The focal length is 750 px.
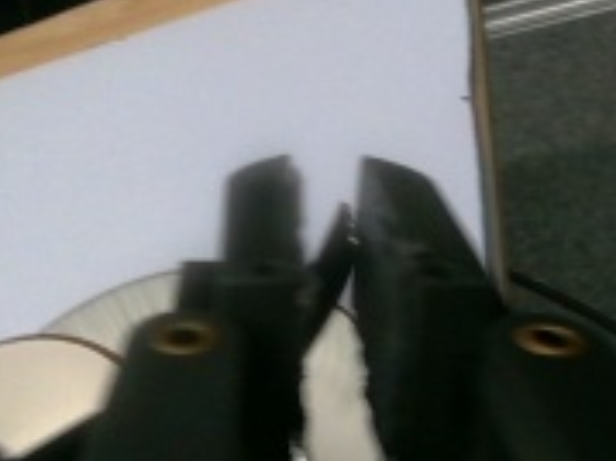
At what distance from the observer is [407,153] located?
28.6 cm

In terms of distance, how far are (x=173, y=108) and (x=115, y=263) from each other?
9.4cm

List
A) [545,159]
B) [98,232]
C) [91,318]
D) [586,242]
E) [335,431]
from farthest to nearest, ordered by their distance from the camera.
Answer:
[545,159] → [586,242] → [98,232] → [91,318] → [335,431]

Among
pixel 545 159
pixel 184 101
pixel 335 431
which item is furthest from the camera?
pixel 545 159

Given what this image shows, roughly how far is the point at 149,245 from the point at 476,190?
0.446 ft

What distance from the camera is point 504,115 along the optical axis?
3.845ft

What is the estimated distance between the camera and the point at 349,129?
30.8 centimetres

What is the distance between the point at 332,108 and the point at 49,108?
0.191 meters

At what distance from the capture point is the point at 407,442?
0.080 metres

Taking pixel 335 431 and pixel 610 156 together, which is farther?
pixel 610 156

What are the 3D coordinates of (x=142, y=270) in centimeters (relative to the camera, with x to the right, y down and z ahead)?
(-6.8, 1.6, 30.5)

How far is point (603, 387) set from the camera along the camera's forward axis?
0.065 meters

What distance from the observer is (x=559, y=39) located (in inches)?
48.08

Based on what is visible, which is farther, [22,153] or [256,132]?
[22,153]

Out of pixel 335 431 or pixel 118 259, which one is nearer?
pixel 335 431

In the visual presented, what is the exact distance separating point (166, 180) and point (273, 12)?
0.116 meters

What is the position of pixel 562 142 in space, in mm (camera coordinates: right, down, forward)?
(362, -127, 1096)

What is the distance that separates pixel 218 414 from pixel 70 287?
273 millimetres

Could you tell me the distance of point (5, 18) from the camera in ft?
5.242

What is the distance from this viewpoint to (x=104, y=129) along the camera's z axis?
38.5 cm

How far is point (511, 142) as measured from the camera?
113.8 cm

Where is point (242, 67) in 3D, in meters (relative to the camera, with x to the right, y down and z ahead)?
(-0.033, -0.082, 0.369)

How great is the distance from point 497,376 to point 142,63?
1.231 ft
